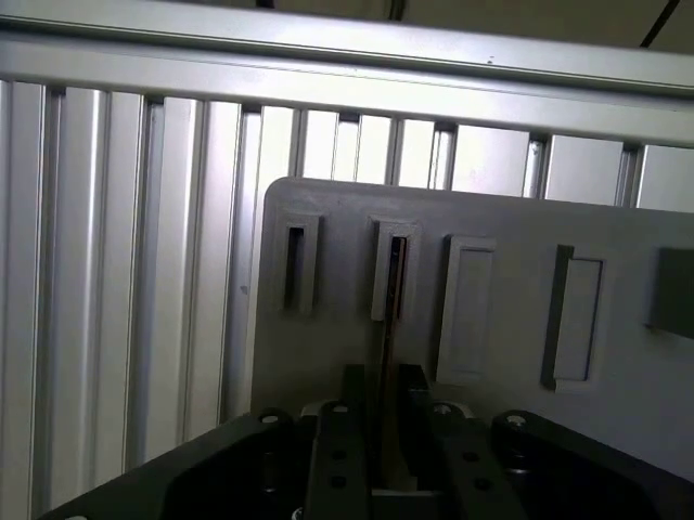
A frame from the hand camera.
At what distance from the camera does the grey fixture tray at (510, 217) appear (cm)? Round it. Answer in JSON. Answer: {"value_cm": 17}
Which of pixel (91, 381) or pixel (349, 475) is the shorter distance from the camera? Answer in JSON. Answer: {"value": "pixel (349, 475)"}
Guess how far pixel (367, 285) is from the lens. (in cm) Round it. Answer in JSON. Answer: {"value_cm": 17}
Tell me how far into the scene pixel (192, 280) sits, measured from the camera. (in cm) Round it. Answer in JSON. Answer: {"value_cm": 18}
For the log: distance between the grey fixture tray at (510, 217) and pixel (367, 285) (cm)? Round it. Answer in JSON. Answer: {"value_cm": 6}
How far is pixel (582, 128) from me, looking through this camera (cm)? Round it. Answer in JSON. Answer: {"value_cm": 17}
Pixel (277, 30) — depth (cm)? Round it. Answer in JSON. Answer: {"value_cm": 17}
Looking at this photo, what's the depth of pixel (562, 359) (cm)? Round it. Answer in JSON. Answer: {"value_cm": 17}
